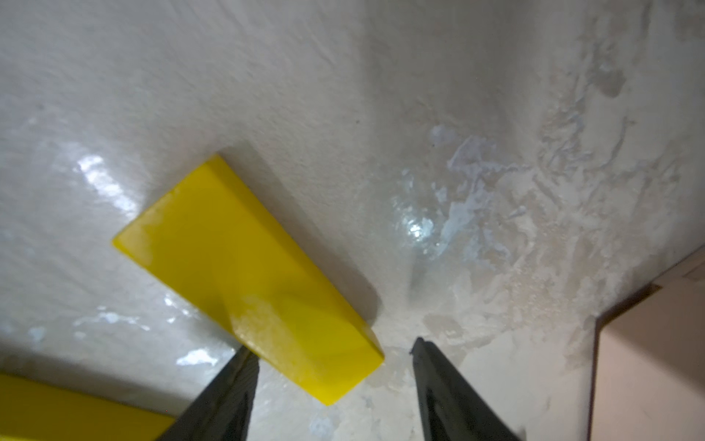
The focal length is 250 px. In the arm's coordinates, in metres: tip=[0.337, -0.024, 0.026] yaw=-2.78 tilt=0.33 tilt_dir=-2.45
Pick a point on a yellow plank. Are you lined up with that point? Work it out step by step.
Yellow plank: at (206, 239)
Going straight down, the gripper lands at: (344, 355)
Offset right in the image: about -0.038 m
Offset up in the image: about 0.053 m
Image right, in the arm's axes = (cos(yaw), sin(yaw)) = (cos(-2.78), sin(-2.78)) = (-0.935, -0.354)
Image up, in the arm's axes = (-sin(yaw), cos(yaw)) = (0.354, -0.935)
Move = offset right * image right + offset up * image up = -0.038 * (-0.935, -0.354) + 0.053 * (0.354, -0.935) = (0.054, -0.036) m
Goal = tip + move = (0.337, -0.024) + (0.054, -0.036) = (0.391, -0.060) m
Distance to move = sqrt(0.054^2 + (-0.036)^2) = 0.065 m
Lined up (within 0.02 m)? 0.065 >= 0.02, so no
